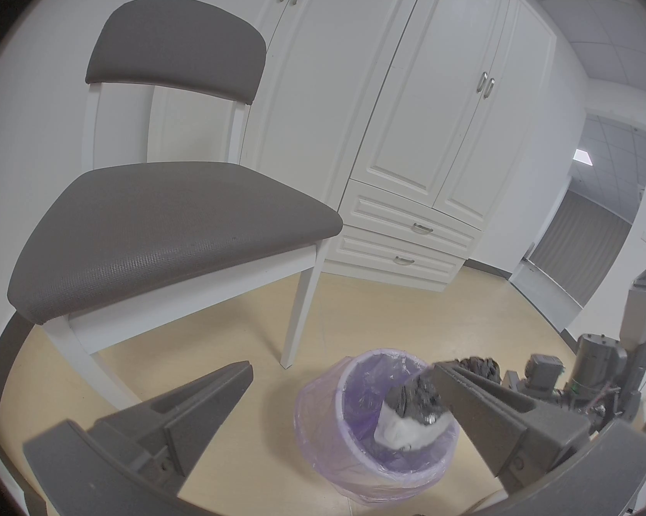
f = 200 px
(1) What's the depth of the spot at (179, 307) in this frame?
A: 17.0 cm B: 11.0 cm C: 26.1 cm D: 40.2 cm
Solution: A: 17.0 cm
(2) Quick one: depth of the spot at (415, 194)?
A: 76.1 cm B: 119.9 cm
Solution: A: 76.1 cm
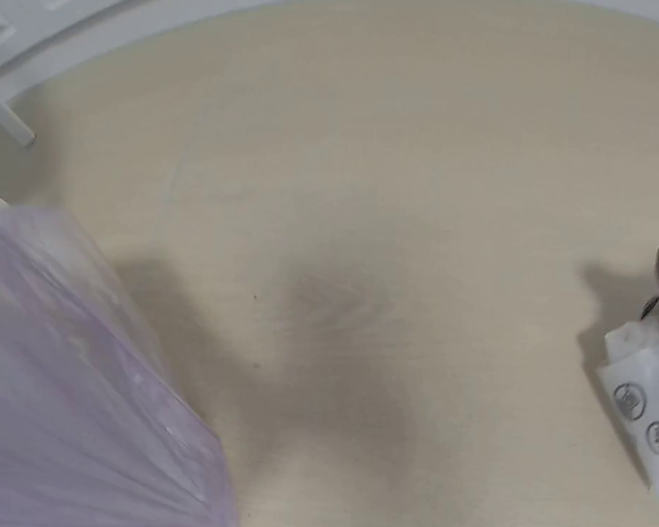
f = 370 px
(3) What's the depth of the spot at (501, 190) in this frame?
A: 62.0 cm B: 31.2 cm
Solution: B: 31.2 cm
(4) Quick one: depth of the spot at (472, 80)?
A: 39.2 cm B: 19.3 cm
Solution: A: 39.2 cm
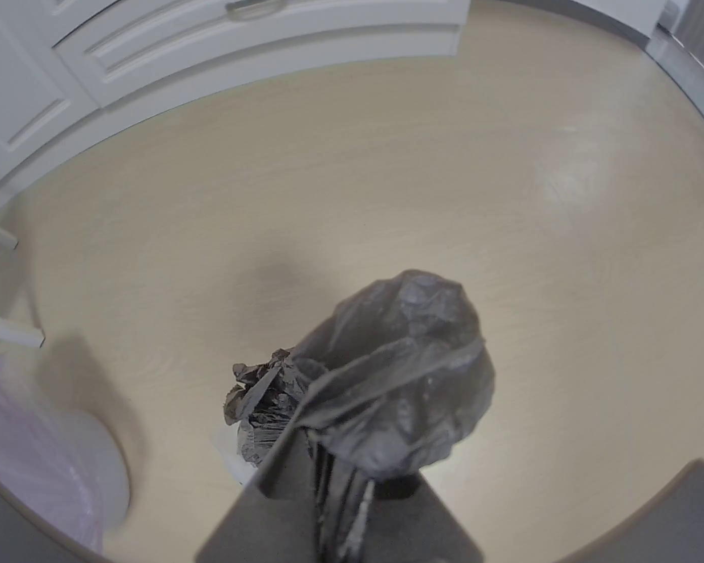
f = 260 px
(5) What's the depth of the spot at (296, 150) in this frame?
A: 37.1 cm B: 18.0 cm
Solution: A: 37.1 cm
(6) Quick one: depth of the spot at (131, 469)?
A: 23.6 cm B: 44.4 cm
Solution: A: 23.6 cm
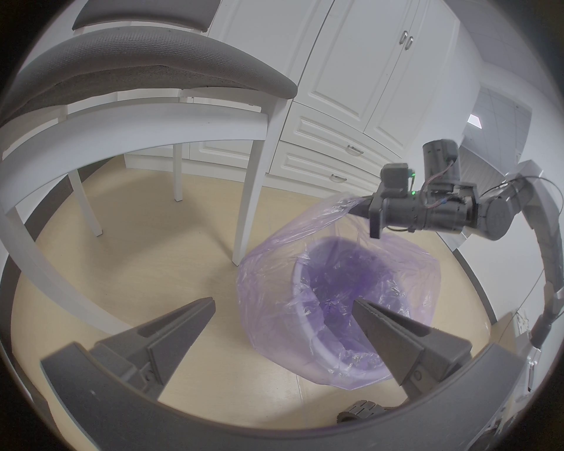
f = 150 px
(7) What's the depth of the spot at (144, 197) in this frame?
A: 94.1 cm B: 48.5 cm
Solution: B: 48.5 cm
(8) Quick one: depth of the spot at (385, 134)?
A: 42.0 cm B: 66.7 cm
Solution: B: 66.7 cm
